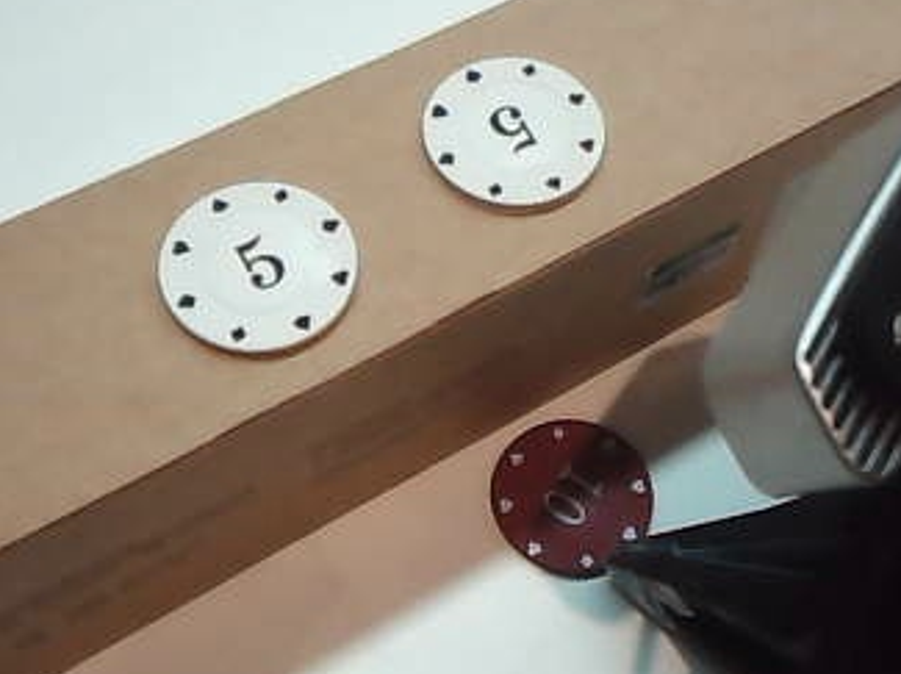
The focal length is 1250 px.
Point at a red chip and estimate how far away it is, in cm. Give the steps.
Pixel: (569, 484)
Edges: (518, 548), (624, 442)
Size in the image = √((624 − 518)² + (548 − 442)²) = 150 px
Real size ≈ 3.7 cm
Depth = focal length × real size / size in the image = 1250 × 3.7 / 150 = 30.8 cm
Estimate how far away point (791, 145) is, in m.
0.271
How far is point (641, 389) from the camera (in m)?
0.314
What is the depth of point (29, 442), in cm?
22.7
